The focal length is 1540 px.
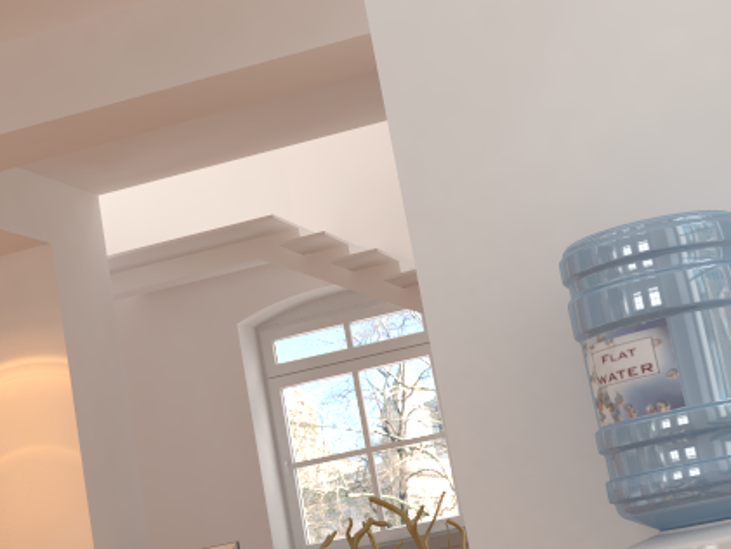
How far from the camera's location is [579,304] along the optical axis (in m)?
2.96

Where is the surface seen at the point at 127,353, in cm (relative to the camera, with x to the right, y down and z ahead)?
(-163, 54, 1067)

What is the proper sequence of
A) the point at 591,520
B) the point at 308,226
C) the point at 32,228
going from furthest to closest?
the point at 308,226 → the point at 32,228 → the point at 591,520

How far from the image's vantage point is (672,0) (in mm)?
3341

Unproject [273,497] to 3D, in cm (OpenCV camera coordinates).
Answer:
(-61, 148, 1039)

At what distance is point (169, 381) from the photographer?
10.5 m

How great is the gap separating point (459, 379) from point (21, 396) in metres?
5.76

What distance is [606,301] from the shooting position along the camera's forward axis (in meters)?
2.89

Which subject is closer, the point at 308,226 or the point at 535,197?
the point at 535,197

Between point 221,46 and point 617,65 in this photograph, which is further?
point 221,46

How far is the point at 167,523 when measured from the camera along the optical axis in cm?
1043

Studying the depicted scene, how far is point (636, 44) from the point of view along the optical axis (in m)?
3.35

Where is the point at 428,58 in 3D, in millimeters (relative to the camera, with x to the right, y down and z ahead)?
(143, -494, 3493)

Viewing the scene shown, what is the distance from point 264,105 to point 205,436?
2.99 m

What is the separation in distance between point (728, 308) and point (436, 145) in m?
0.87

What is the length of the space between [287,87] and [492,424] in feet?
11.8

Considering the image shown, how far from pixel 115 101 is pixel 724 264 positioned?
4063 mm

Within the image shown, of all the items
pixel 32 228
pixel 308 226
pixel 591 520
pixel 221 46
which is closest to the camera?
pixel 591 520

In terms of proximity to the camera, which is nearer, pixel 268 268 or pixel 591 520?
pixel 591 520

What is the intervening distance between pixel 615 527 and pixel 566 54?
3.39ft

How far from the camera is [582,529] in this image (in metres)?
3.27

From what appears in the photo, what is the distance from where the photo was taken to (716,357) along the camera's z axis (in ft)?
9.28

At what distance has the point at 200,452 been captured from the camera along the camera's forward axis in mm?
10422
